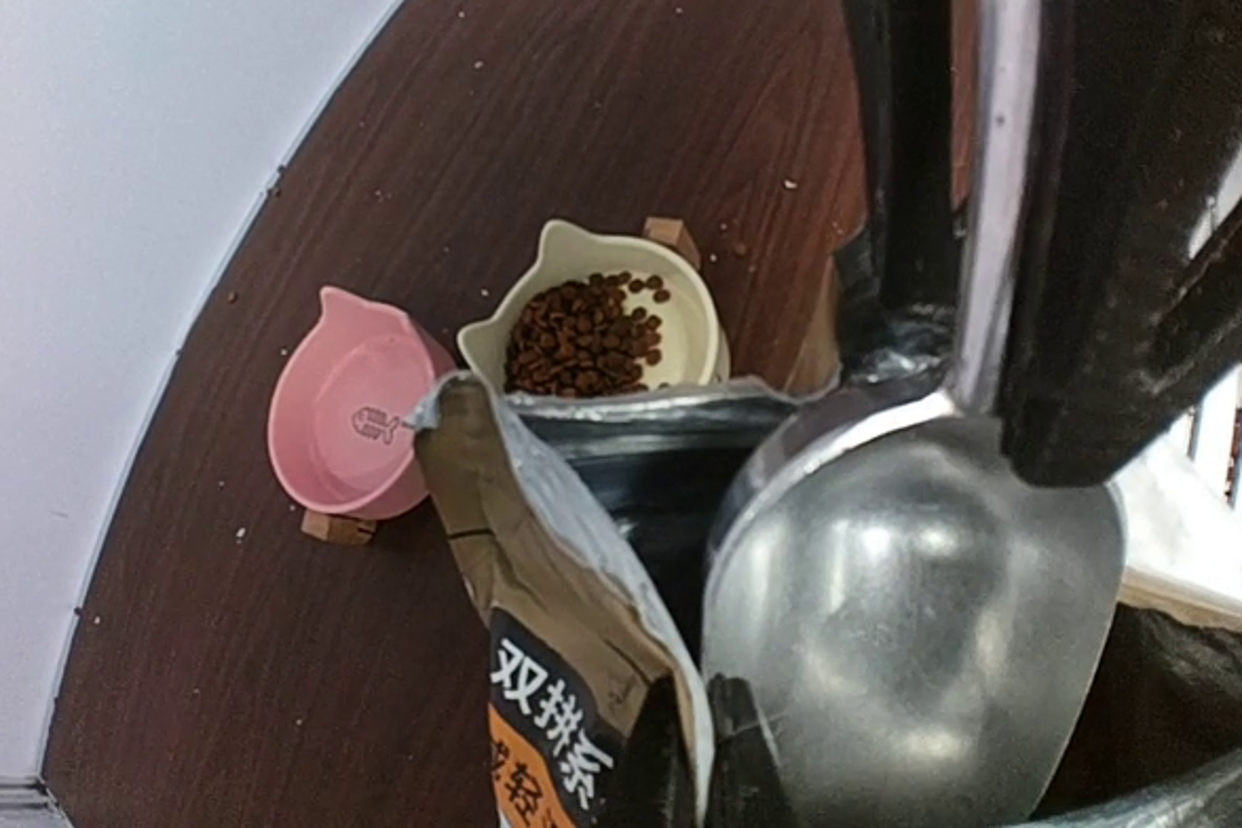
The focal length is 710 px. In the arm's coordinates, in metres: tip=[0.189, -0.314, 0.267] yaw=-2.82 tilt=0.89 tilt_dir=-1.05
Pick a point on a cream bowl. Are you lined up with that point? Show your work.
Cream bowl: pixel (685, 311)
Where the gripper would land if it went straight down: (823, 670)
Error right in the picture: about -0.062 m
Error up in the picture: about 0.183 m
Picture right, in the arm's axes = (cos(yaw), sin(yaw)) = (cos(-2.82), sin(-2.82)) = (-0.949, -0.316)
Picture up, in the arm's axes = (-sin(yaw), cos(yaw)) = (0.316, -0.949)
Move = error right * picture right + error up * picture up = -0.062 * (-0.949, -0.316) + 0.183 * (0.316, -0.949) = (0.117, -0.154) m
New position = tip + move = (0.189, -0.314) + (0.117, -0.154) = (0.306, -0.468) m
Distance to move = sqrt(0.117^2 + (-0.154)^2) = 0.193 m
Lined up (within 0.02 m)? 0.193 >= 0.02, so no
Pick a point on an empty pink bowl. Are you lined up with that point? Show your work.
Empty pink bowl: pixel (347, 419)
Where the gripper would land if it went straight down: (823, 670)
Error right in the picture: about -0.280 m
Error up in the picture: about 0.135 m
Picture right, in the arm's axes = (cos(yaw), sin(yaw)) = (cos(-2.82), sin(-2.82)) = (-0.949, -0.316)
Picture up, in the arm's axes = (-sin(yaw), cos(yaw)) = (0.316, -0.949)
Move = error right * picture right + error up * picture up = -0.280 * (-0.949, -0.316) + 0.135 * (0.316, -0.949) = (0.308, -0.040) m
New position = tip + move = (0.189, -0.314) + (0.308, -0.040) = (0.497, -0.354) m
Distance to move = sqrt(0.308^2 + (-0.040)^2) = 0.311 m
Lined up (within 0.02 m)? 0.311 >= 0.02, so no
